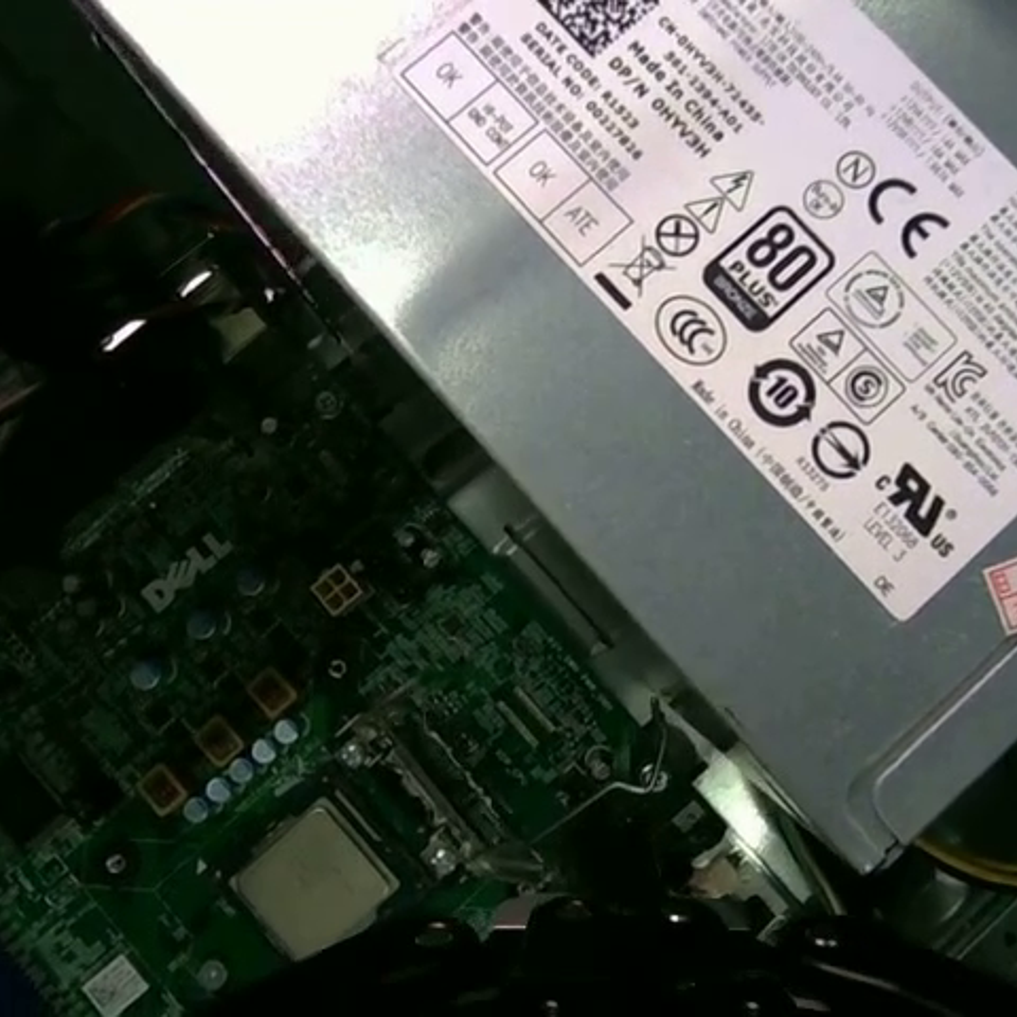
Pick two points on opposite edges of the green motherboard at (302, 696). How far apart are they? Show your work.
Real size ≈ 15.9 cm
Edge pixels: (6, 950), (478, 547)
Size in the image = sqrt((478 - 6)^2 + (950 - 547)^2) = 621 px
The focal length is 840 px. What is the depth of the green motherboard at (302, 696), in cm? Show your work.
Distance from the camera = focal length * real size / size in the image = 840 * 15.9 / 621 = 21.5 cm
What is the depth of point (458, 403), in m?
0.085
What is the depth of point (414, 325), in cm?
8.5
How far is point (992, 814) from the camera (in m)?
0.231
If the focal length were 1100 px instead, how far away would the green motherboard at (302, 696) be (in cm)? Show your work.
Distance from the camera = focal length * real size / size in the image = 1100 * 15.9 / 621 = 28.2 cm
